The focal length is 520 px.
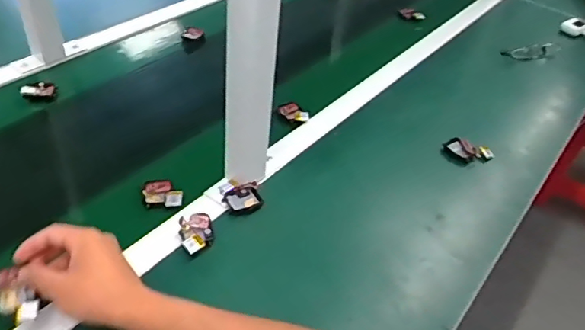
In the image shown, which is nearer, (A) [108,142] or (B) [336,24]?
(A) [108,142]

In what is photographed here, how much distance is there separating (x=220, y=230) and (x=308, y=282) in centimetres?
12.1

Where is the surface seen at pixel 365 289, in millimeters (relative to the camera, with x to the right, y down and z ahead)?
(80, 136, 570)

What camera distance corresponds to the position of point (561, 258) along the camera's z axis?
1458 millimetres

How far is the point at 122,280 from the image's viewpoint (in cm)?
46.8

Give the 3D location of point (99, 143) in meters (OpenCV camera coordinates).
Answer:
(-0.385, -0.043, 1.041)

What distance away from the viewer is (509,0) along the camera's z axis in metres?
1.19

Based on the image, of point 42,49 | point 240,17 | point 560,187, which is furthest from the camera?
point 560,187

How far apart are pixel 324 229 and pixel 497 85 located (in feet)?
1.66

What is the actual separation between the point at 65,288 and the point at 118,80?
0.59m

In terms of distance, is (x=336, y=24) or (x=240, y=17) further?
(x=336, y=24)

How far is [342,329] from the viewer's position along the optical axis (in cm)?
54.9

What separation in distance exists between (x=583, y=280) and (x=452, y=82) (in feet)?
2.76

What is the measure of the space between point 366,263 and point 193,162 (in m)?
0.57

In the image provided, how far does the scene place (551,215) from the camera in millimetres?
1481

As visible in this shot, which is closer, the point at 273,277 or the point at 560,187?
the point at 273,277

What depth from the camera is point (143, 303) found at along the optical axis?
0.46 metres

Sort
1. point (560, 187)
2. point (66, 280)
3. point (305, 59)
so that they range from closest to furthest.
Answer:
1. point (66, 280)
2. point (560, 187)
3. point (305, 59)

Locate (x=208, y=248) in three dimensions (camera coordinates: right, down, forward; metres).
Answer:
(-0.096, 0.095, 0.591)

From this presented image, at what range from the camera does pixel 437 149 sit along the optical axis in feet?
2.54

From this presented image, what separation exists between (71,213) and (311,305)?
718 mm

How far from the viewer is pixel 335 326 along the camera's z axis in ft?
1.81

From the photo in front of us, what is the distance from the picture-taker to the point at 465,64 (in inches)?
41.27
